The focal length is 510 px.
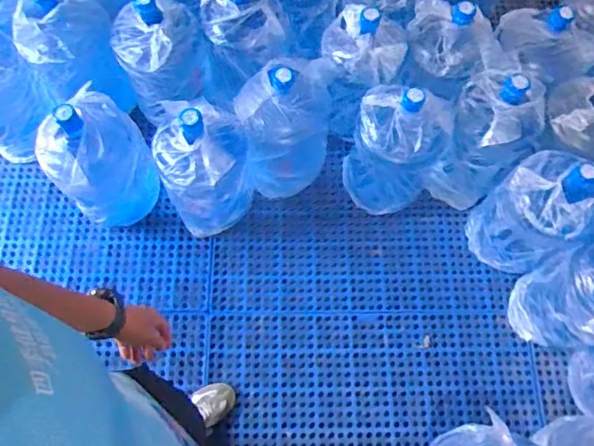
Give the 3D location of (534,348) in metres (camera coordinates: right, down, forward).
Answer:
(0.720, 0.380, 1.556)

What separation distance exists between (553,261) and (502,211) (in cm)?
20.1

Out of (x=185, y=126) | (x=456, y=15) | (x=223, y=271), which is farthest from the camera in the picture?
(x=223, y=271)

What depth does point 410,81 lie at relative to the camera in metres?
1.57

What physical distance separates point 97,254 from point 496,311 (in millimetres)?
1316

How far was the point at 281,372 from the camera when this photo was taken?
1584 mm

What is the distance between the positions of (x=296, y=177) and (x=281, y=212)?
0.497ft

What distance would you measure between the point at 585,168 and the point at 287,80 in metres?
0.78

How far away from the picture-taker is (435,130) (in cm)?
139.4

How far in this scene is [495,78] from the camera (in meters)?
1.45

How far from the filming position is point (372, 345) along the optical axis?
160.8 cm

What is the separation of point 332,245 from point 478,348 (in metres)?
0.56

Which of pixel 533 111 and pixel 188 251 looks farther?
pixel 188 251

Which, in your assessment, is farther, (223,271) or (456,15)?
(223,271)

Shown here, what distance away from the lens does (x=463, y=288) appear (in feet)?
5.42

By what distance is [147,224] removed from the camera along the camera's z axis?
170.7cm

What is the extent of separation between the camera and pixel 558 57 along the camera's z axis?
59.22 inches

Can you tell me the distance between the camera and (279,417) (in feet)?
5.04

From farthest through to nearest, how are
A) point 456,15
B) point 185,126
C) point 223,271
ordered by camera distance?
point 223,271
point 456,15
point 185,126

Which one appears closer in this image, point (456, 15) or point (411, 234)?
point (456, 15)

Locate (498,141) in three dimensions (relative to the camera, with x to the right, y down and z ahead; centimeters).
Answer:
(55.2, -22.2, 140.6)

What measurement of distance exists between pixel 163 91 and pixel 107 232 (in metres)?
0.51

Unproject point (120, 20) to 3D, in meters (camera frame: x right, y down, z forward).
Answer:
(-0.516, -0.593, 1.499)
